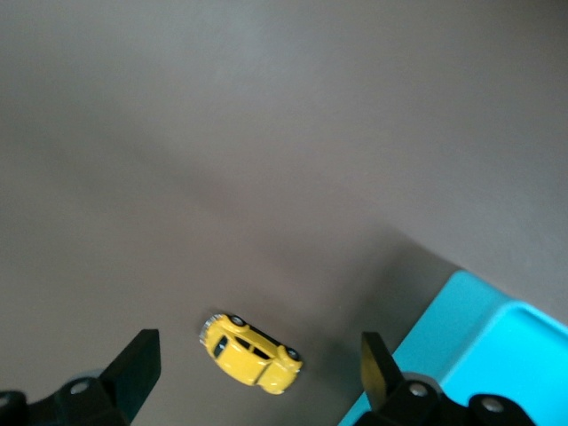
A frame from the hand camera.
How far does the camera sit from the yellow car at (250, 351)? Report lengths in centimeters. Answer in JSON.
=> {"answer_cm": 33.9}
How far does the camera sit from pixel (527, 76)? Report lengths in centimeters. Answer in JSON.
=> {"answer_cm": 30.0}
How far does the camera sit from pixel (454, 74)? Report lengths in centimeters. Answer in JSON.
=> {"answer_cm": 30.5}
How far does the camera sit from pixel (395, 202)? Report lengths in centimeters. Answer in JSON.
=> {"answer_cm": 33.0}
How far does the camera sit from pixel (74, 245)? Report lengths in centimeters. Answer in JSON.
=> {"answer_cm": 36.9}
